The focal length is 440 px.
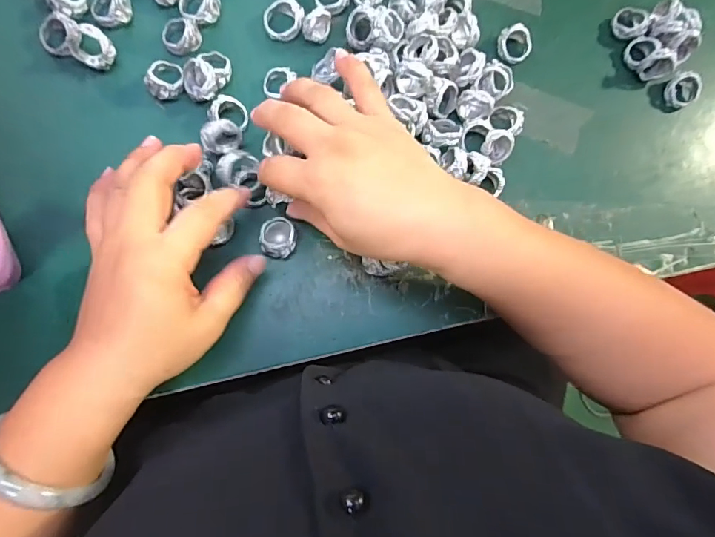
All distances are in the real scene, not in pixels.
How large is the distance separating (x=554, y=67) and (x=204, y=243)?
1.035 ft

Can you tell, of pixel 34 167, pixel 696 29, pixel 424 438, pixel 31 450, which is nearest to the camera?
pixel 424 438

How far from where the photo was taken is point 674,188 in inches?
14.11

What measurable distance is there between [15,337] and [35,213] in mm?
84

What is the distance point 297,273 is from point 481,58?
0.21 m

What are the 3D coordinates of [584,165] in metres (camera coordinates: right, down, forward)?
(0.182, -0.083, 0.352)

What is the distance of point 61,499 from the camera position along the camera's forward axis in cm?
21.4

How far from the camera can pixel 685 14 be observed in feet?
1.16

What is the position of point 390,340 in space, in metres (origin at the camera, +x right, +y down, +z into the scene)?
(0.024, 0.052, 0.314)

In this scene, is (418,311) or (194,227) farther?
(418,311)

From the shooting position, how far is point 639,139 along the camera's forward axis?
0.36 metres

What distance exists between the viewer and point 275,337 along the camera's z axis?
304 millimetres

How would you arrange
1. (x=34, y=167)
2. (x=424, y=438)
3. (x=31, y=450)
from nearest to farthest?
(x=424, y=438) < (x=31, y=450) < (x=34, y=167)

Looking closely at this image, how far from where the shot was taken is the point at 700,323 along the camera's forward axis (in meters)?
0.25

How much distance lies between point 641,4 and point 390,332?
1.156 ft

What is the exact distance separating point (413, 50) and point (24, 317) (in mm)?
330

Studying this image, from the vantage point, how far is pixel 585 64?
367mm

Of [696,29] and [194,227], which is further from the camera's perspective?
[696,29]

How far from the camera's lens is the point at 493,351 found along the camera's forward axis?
1.331 feet

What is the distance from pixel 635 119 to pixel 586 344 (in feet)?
0.74

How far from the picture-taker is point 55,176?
0.995ft

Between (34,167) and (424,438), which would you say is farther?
(34,167)

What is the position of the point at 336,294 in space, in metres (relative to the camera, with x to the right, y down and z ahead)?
(-0.016, 0.019, 0.313)
